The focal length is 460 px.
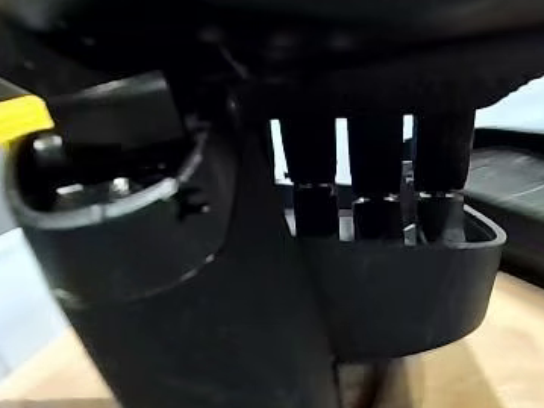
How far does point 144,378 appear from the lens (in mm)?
67

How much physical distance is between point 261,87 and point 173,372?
0.138 ft

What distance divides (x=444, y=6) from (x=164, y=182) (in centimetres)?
4.0

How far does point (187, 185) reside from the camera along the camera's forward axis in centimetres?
5.7

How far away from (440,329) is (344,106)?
52 millimetres

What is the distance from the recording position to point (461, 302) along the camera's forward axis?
0.293ft

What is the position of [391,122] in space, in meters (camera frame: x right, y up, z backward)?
(0.024, 0.017, -0.091)

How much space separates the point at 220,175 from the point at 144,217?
1.1 cm

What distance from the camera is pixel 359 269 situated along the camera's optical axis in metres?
0.084

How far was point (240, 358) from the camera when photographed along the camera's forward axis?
67mm

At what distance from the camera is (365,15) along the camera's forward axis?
0.055 metres

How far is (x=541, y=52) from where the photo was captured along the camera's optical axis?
57 millimetres

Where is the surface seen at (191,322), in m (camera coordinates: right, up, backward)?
(-0.011, -0.016, -0.063)

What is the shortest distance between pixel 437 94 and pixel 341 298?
0.041 metres

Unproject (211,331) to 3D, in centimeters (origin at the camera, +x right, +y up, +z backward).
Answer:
(-0.8, -1.8, -6.4)

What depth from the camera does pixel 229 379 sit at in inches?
2.66

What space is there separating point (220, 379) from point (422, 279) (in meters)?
0.042

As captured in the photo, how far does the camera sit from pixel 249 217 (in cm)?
6.4
